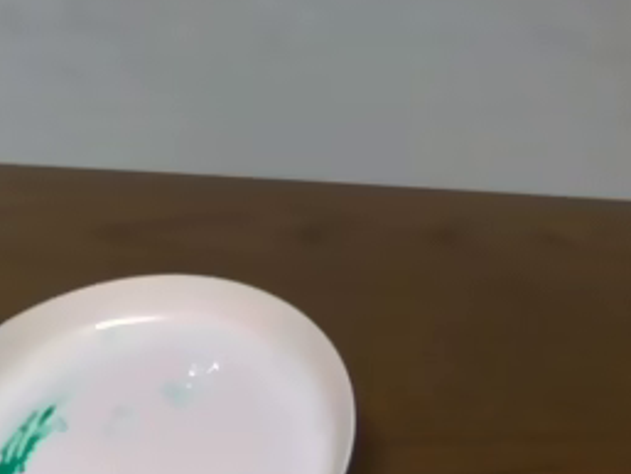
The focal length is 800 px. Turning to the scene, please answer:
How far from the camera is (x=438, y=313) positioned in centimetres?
46.0

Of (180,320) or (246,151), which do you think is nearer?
(180,320)

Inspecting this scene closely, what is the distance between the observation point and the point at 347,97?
1.918 ft

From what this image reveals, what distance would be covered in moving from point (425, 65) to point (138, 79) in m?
0.206

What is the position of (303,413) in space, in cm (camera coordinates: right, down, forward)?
(-0.5, 6.9, 30.9)

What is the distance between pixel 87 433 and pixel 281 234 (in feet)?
0.824

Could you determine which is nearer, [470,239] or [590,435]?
[590,435]

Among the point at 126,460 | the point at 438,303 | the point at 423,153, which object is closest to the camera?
the point at 126,460

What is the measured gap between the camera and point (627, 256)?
0.535m

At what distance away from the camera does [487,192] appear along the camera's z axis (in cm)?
61.6

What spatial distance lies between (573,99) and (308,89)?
185 mm

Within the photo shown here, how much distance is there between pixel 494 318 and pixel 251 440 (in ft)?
0.659

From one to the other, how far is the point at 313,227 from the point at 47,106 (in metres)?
0.223

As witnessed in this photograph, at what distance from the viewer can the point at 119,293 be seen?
0.371 meters

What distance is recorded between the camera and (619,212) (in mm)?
598

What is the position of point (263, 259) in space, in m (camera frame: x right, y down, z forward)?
(-0.034, 0.014, 0.509)

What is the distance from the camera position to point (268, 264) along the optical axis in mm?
506

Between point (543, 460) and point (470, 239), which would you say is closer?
point (543, 460)

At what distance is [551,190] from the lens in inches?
24.03

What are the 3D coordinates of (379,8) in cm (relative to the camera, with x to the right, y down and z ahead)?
(4.2, -15.5, 55.8)

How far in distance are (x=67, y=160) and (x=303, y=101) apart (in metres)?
0.189

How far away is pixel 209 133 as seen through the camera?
59.9cm

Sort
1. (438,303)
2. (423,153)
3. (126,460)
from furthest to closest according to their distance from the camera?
(423,153), (438,303), (126,460)
